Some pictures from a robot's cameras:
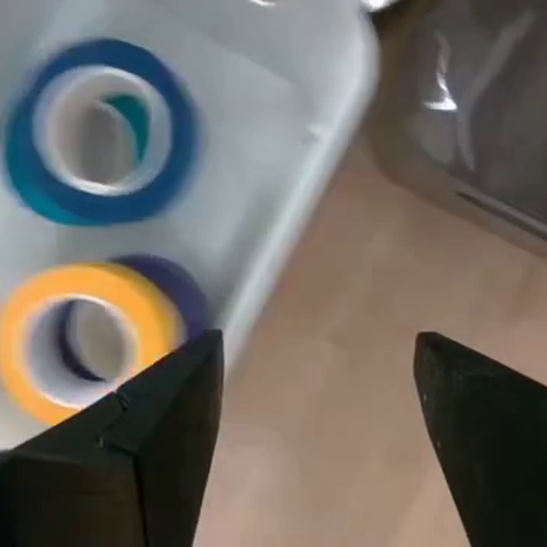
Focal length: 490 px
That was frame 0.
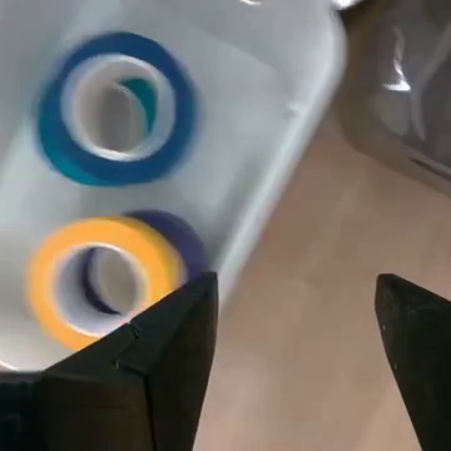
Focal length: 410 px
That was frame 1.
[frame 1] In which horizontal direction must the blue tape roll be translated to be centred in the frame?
right
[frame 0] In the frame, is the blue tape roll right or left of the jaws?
left
